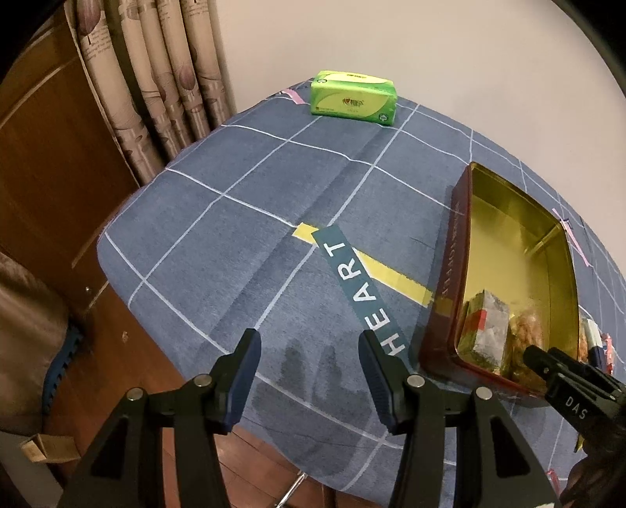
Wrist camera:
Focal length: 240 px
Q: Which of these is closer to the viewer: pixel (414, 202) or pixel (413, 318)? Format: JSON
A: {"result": "pixel (413, 318)"}
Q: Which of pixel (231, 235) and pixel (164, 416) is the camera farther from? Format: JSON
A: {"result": "pixel (231, 235)"}
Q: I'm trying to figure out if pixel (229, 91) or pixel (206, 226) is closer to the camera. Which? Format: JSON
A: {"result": "pixel (206, 226)"}
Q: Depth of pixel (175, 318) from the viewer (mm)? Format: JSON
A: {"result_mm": 182}
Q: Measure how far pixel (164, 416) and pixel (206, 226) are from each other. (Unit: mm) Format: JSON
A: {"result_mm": 200}
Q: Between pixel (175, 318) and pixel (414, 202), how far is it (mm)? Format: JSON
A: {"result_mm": 267}
